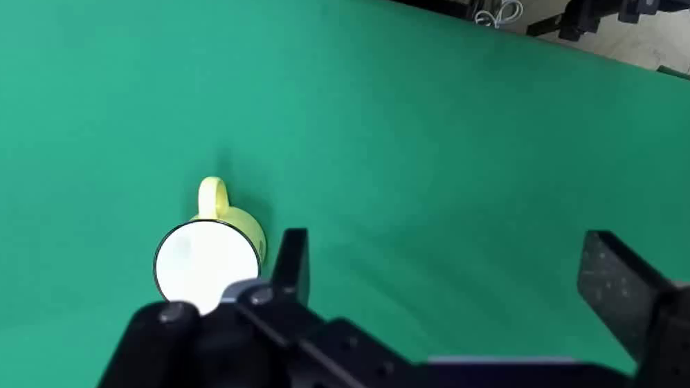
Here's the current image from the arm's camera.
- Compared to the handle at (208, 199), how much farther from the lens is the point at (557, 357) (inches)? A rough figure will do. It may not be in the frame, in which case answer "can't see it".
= 5
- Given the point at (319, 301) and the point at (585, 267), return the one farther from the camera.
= point at (319, 301)
